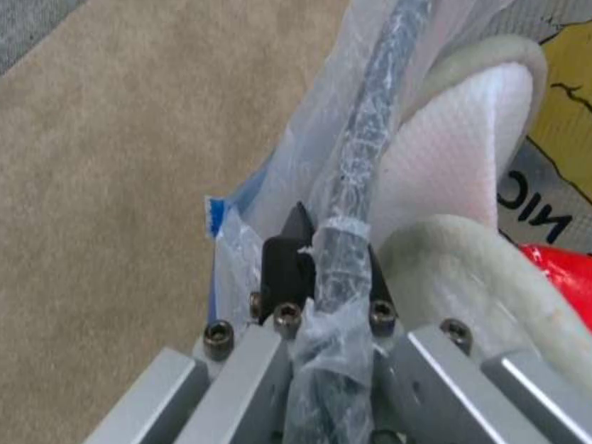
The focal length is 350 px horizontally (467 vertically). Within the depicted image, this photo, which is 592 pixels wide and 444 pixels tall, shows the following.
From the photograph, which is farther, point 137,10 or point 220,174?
point 137,10

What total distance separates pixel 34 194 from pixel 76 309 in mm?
126

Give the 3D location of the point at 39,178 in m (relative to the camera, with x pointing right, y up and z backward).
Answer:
(-0.316, 0.040, -0.412)

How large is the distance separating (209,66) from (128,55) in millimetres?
120

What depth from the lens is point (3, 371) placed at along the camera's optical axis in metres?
0.332

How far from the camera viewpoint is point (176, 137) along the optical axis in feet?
1.590

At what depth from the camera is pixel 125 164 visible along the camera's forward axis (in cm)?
44.9

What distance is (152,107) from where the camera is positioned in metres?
0.492

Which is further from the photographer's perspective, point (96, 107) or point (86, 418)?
point (96, 107)

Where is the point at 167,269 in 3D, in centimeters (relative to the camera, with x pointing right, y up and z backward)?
(-15.5, -4.3, -41.4)

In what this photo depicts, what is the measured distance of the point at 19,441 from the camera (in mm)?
315

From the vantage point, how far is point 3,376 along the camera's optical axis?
1.084 ft

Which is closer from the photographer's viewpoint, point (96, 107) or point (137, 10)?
point (96, 107)

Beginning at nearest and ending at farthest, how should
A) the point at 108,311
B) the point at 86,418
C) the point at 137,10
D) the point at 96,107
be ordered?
the point at 86,418 → the point at 108,311 → the point at 96,107 → the point at 137,10

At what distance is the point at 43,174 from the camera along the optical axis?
415mm

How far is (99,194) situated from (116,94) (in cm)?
12.5

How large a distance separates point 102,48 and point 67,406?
0.381m

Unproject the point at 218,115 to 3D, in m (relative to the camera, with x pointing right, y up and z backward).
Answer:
(-0.116, 0.120, -0.520)

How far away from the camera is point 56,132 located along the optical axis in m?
0.439

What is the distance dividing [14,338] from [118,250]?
0.122 meters

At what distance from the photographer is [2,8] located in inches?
19.23

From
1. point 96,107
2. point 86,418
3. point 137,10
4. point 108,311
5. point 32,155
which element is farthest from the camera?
point 137,10

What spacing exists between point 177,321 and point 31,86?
0.320 m
